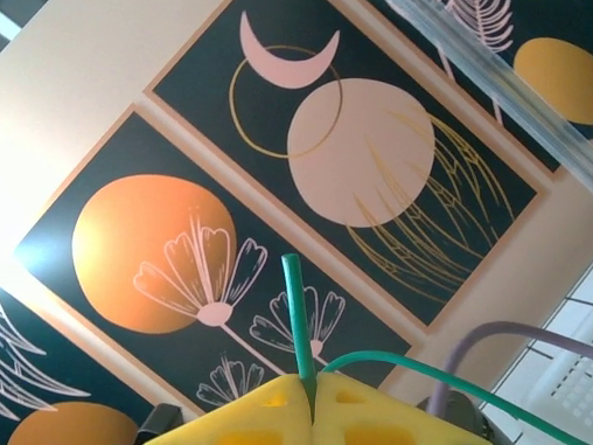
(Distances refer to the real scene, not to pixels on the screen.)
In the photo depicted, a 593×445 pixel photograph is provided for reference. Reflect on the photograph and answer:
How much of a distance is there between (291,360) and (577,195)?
22.94 inches

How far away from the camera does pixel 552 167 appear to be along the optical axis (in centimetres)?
80.6

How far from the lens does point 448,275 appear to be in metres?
0.79

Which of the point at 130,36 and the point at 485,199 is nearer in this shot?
the point at 130,36

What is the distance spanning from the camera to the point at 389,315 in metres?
0.78

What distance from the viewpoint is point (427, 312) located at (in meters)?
0.79

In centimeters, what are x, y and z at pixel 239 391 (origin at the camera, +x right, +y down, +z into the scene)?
(-9.4, 28.3, 76.6)

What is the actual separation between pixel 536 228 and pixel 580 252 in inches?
3.70

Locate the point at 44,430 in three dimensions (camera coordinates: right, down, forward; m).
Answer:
(-0.408, 0.337, 0.742)

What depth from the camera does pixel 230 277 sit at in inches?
30.07

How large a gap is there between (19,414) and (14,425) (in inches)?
0.79

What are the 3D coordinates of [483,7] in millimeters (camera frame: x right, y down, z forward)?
(282, -323, 690)

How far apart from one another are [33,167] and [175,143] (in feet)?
0.74

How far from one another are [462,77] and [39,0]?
2.33 metres

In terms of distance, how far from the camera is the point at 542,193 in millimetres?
805

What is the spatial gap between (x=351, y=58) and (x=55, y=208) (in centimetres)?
54.1

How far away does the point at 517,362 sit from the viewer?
2.323 feet

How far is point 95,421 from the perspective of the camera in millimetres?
748

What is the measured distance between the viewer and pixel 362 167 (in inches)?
30.73
